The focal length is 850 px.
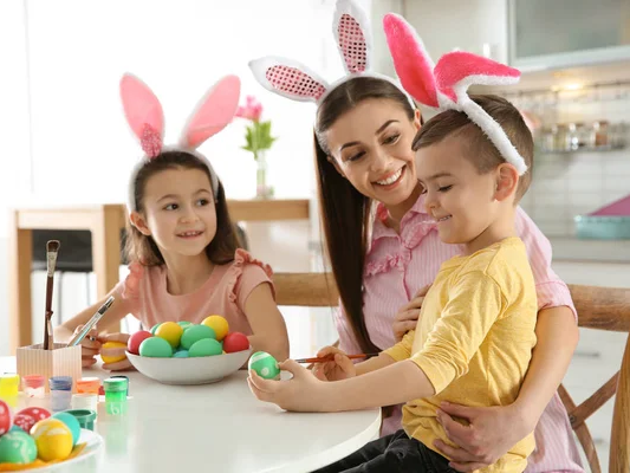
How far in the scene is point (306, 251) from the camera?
4148 mm

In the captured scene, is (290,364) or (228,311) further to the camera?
(228,311)

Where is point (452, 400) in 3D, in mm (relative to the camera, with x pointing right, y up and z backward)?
(188, -225, -1166)

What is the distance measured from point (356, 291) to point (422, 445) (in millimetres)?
479

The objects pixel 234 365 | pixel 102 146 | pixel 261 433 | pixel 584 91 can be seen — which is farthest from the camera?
pixel 102 146

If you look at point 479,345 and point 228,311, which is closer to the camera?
point 479,345

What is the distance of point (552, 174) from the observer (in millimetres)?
3735

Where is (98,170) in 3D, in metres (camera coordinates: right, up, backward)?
(-1.33, 0.40, -5.19)

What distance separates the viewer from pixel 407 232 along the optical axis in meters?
1.59

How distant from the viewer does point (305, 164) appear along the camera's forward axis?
13.9 feet

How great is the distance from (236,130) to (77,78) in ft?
4.41

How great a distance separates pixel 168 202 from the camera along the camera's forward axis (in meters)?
1.70

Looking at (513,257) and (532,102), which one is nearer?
(513,257)

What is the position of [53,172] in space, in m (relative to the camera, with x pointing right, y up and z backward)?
(-1.67, 0.41, -5.38)

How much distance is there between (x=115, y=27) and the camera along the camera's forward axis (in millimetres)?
4996

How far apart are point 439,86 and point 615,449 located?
60cm

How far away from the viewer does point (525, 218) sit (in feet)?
4.82

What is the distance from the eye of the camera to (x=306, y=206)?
4023mm

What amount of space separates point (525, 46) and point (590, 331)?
1192 mm

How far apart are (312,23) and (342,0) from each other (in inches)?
101

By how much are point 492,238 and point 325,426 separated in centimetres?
39

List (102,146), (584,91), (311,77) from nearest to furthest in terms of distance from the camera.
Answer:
(311,77), (584,91), (102,146)

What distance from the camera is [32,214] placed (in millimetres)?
3275
